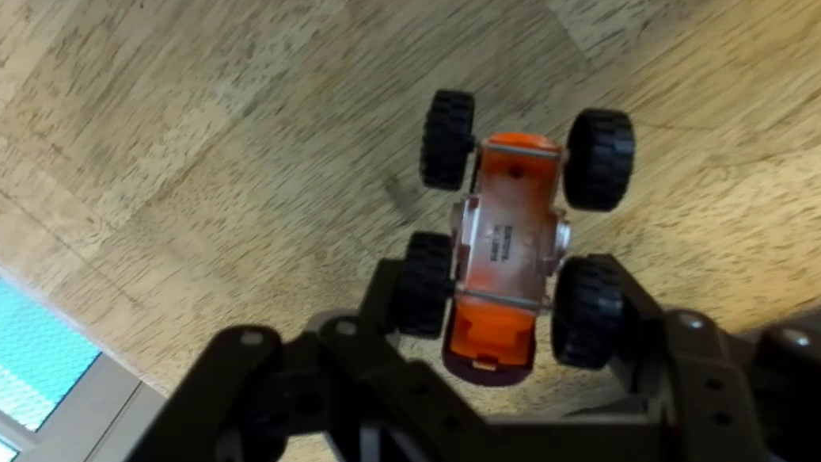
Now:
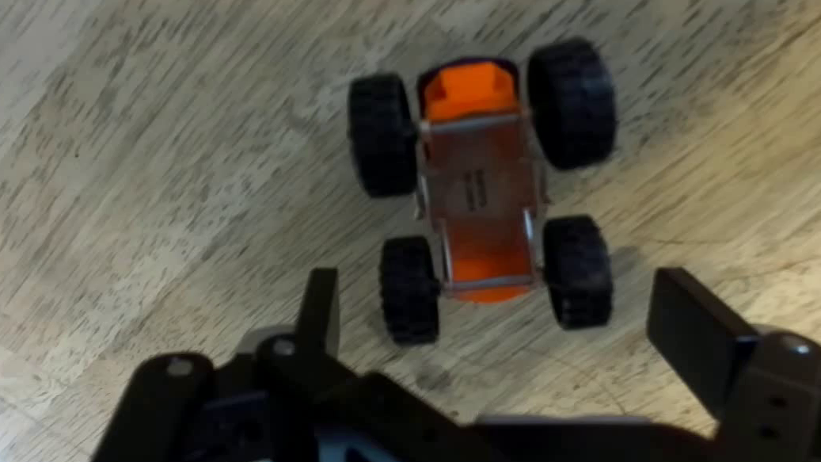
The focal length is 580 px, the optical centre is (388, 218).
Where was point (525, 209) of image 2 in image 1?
moved
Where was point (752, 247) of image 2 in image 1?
[735, 136]
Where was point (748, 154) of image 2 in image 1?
[738, 44]
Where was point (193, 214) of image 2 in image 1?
[239, 70]
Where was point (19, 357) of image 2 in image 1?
[76, 199]
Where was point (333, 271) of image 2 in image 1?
on the gripper
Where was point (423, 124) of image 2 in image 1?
moved
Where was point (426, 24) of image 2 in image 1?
out of view
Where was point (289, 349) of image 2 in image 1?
on the gripper
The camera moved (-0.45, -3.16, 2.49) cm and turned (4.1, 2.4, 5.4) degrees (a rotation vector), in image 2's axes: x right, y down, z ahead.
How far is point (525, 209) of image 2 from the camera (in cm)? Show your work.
Same point in image 1: it moved, so can't triangulate
Depth by eye: about 13.7 cm
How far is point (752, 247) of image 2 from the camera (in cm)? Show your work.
Same point in image 1: (735, 136)
Lens distortion: small
Without the rotation = (735, 136) rotated by (-4.1, -2.4, -5.4) degrees = (693, 149)
Disparity in y = 149 - 247 = -98 px
Pixels from centre = 149 - 218 = -69 px
Depth = (focal length * move down - pixels from centre * move ahead) / disparity = (580 * (-3.16) - (-69) * 2.49) / (-98) = (-1832.8 - (-171.81)) / (-98) = -1660.99 / (-98) = 16.9 cm
